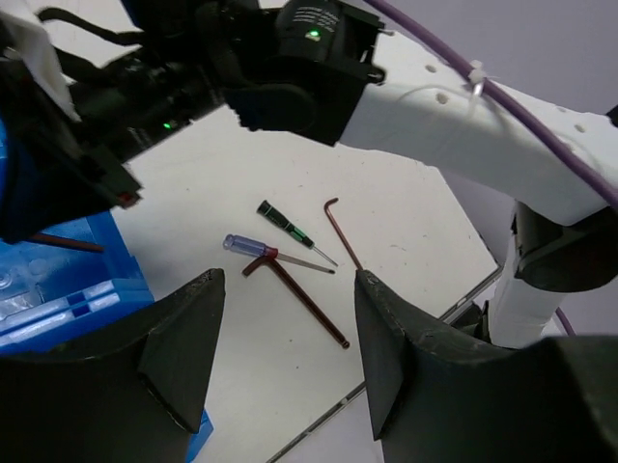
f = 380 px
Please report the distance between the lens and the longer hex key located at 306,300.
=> It's 20.6 inches away.
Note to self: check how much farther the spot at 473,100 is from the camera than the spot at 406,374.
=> About 6.0 inches further away.
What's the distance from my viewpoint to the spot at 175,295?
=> 4.4 inches or so.
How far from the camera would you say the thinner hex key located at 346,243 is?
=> It's 23.6 inches away.
